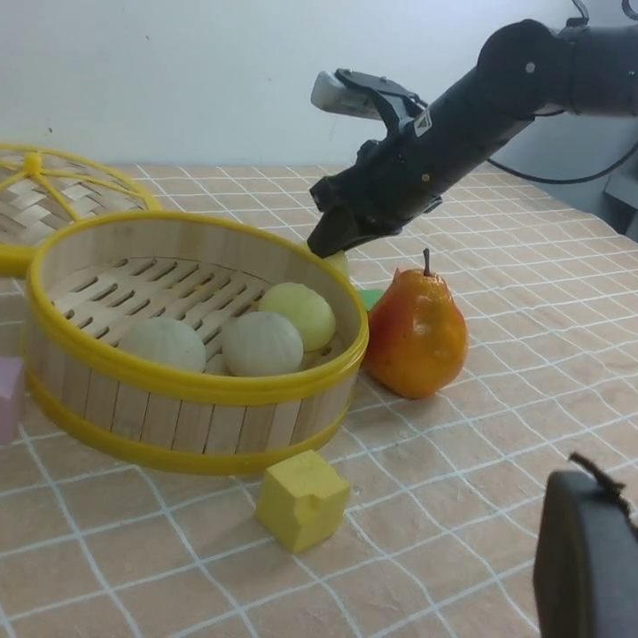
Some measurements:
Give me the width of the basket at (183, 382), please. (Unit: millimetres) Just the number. 192
